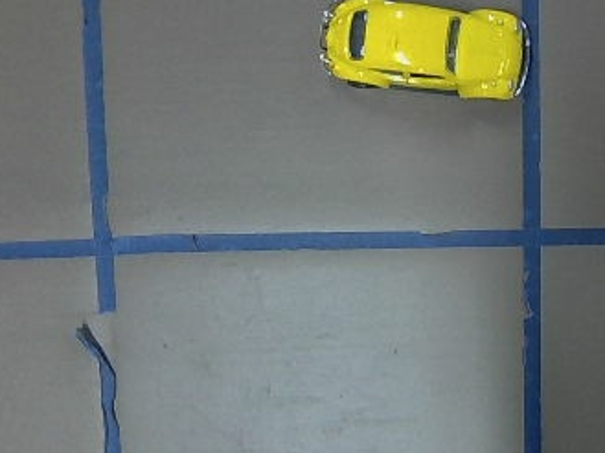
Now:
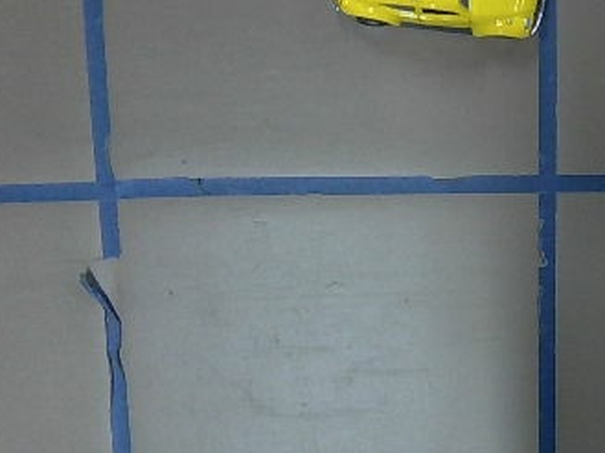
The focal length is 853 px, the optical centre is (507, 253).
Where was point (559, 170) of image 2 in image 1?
[544, 224]
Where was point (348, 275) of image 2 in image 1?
[338, 327]
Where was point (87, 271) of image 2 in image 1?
[83, 326]
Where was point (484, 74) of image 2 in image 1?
[470, 133]
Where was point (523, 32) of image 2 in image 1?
[507, 93]
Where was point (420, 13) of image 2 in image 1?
[408, 77]
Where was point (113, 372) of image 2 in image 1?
[108, 424]
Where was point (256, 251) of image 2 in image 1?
[249, 304]
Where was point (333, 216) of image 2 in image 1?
[324, 270]
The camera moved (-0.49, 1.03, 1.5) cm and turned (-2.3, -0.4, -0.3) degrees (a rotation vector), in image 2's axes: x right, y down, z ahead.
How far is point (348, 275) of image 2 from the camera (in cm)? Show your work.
Match in image 1: (338, 327)
Lens distortion: small
Without the rotation = (338, 327) rotated by (2.3, 0.4, 0.3) degrees = (344, 292)
Disparity in y = 292 - 275 = 17 px
Pixels from centre = 292 - 253 = 39 px
Depth = (focal length * move down - pixels from centre * move ahead) / disparity = (853 * 1.03 - 39 * 1.5) / 17 = (878.59 - 58.5) / 17 = 820.09 / 17 = 48.2 cm
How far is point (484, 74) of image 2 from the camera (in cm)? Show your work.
Match in image 1: (470, 133)
Lens distortion: small
Without the rotation = (470, 133) rotated by (2.3, 0.4, 0.3) degrees = (476, 98)
Disparity in y = 98 - 74 = 24 px
Pixels from centre = 98 - 253 = -155 px
Depth = (focal length * move down - pixels from centre * move ahead) / disparity = (853 * 1.03 - (-155) * 1.5) / 24 = (878.59 - (-232.5)) / 24 = 1111.09 / 24 = 46.3 cm
